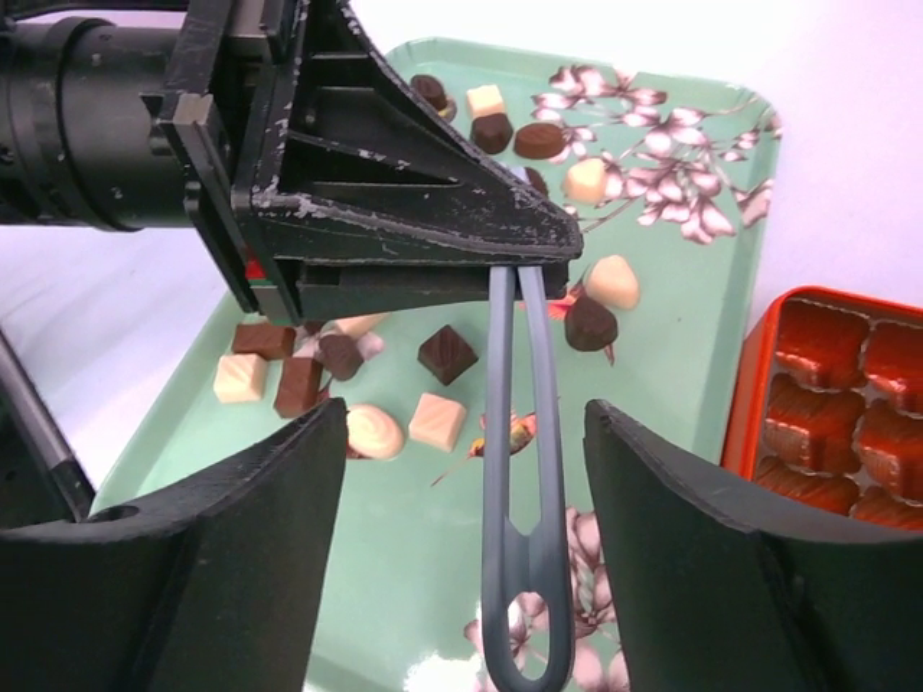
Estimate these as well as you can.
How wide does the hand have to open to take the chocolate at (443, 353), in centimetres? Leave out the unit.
2.8
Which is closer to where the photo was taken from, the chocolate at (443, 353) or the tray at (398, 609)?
tray
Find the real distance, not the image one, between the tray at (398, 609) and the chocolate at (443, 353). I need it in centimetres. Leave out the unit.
13.7
